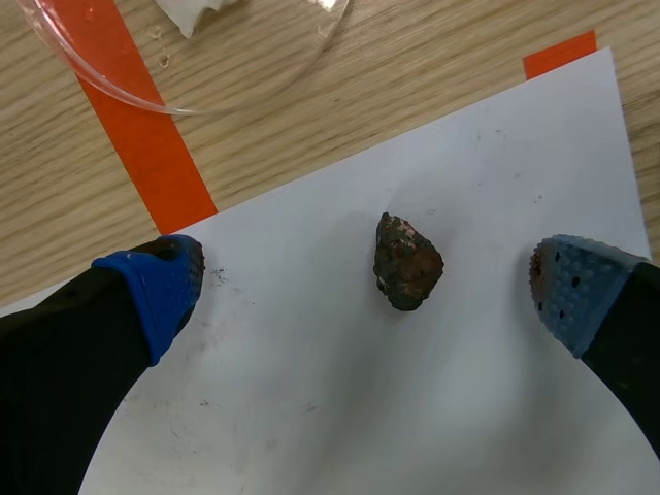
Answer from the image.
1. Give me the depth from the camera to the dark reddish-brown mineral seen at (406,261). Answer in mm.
About 107 millimetres
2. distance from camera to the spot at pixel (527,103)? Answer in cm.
About 11.3 centimetres
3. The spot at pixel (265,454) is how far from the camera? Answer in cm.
About 14.9 centimetres
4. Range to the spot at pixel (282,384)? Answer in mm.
About 140 millimetres
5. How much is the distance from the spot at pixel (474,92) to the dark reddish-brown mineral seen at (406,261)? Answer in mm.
About 52 millimetres
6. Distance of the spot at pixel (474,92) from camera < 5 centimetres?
No
